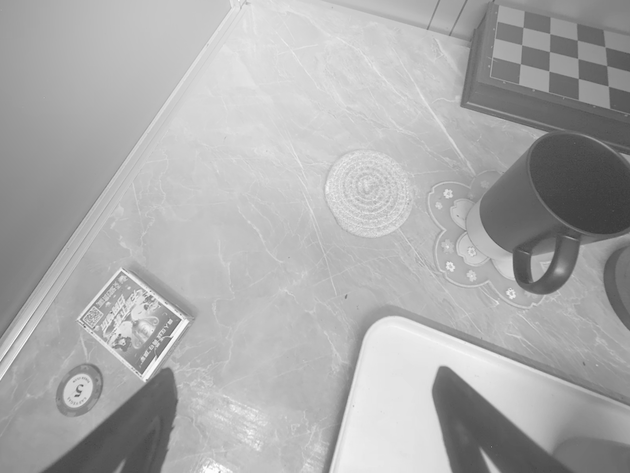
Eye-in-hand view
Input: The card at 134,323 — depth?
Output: 9.6 inches
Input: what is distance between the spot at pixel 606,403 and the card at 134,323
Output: 17.4 inches
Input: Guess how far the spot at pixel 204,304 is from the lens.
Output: 10.7 inches
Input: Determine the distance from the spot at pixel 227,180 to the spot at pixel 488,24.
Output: 16.4 inches
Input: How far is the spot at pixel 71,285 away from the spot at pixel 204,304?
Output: 5.7 inches
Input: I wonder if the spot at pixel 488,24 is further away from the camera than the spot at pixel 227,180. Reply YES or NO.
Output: YES
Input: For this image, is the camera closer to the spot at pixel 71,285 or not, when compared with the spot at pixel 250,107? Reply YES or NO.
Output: YES
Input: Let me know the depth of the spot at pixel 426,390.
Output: 10.0 inches
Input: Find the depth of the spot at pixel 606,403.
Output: 10.1 inches
